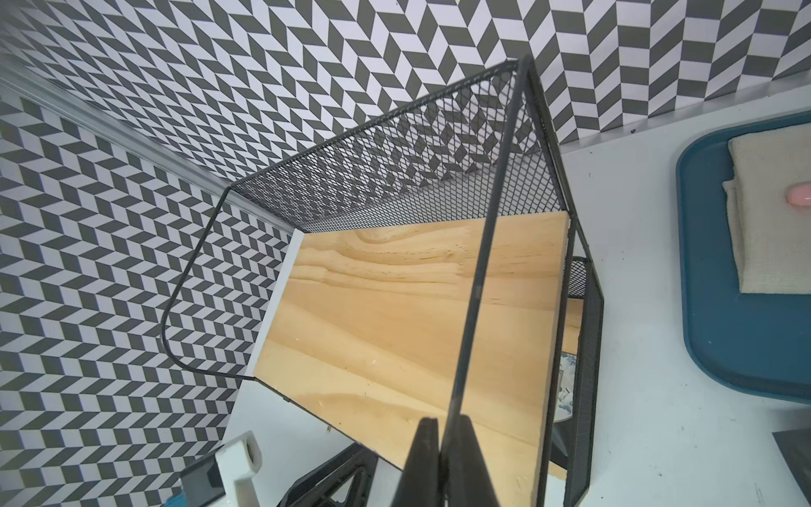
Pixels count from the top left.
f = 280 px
**Measured only along the gripper's pointing direction, how far away from the fingertips is the blue tray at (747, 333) in meters?**
about 0.122 meters

**Does the end effector have to travel left to line up with the blue tray? (Y/N)**
N

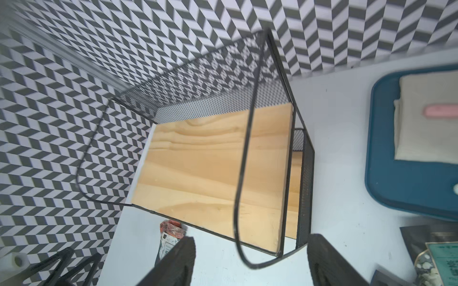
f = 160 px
**Measured only along the gripper's pointing direction, how far away from the fingertips is the blue tray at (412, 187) in meters?**
about 0.132 meters

**Does the end effector have to travel left to line up with the beige cloth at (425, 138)? (Y/N)**
N

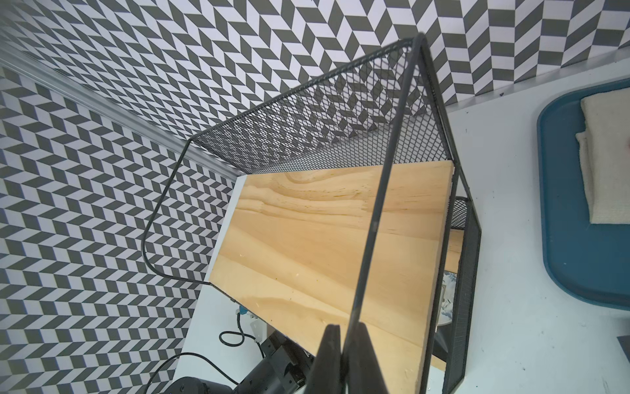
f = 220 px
**Measured only along the gripper's pointing direction, how far away from the fingertips is the blue tray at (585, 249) in meters?**
about 0.128 meters

**Does the end effector have to travel left to line up with the blue tray? (Y/N)**
N

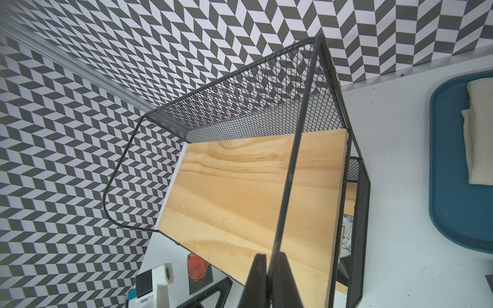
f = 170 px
**Measured only along the gripper's pointing direction, how far away from the fingertips is the blue tray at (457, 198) in meters?**
about 0.120 meters

**Does the end effector have to travel left to line up with the blue tray? (Y/N)**
N

